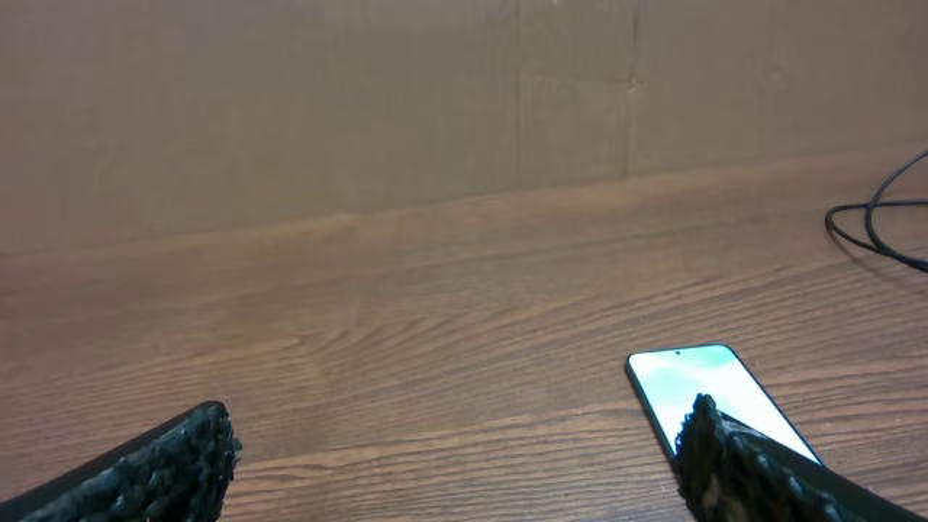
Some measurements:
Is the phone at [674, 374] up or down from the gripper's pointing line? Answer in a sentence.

In gripper coordinates, pointing straight at the phone at [674, 374] requires the gripper to move down.

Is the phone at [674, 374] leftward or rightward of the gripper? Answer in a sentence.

From the hand's current position, the phone at [674, 374] is to the right.

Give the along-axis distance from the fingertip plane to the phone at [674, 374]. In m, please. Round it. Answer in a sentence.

The fingertips would come level with the phone at [674, 374] after a forward move of 0.18 metres.

